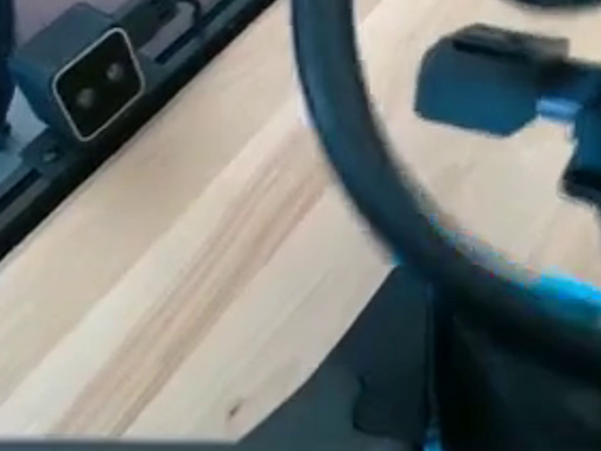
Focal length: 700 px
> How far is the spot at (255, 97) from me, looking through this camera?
35 cm.
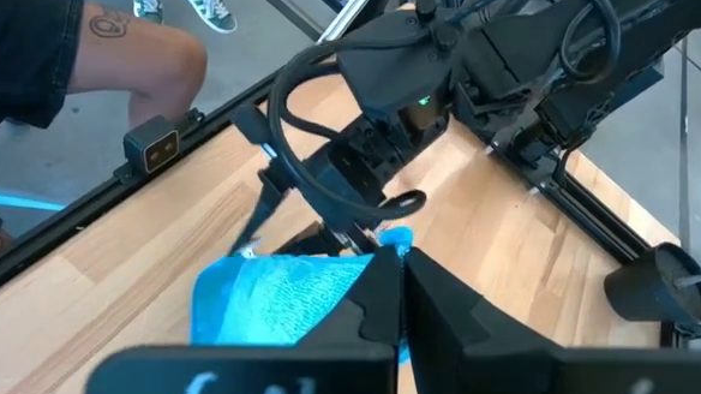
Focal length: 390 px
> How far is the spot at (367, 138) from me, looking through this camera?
30 cm.
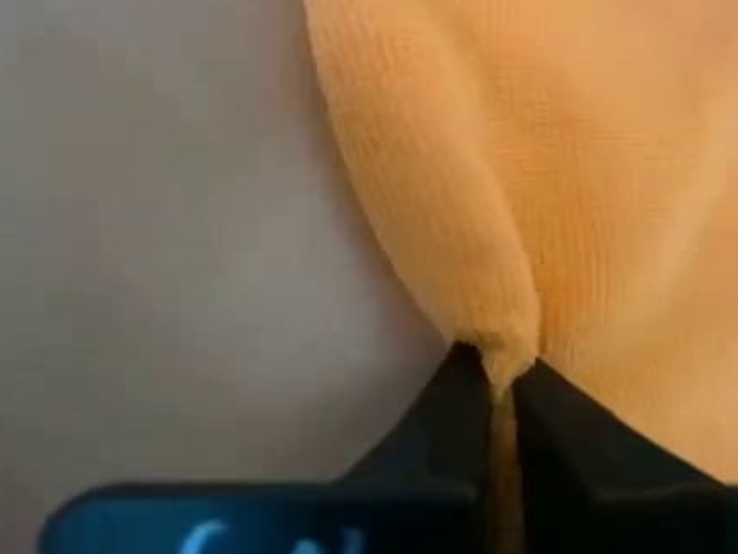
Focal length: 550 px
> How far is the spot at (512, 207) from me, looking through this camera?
11 cm.
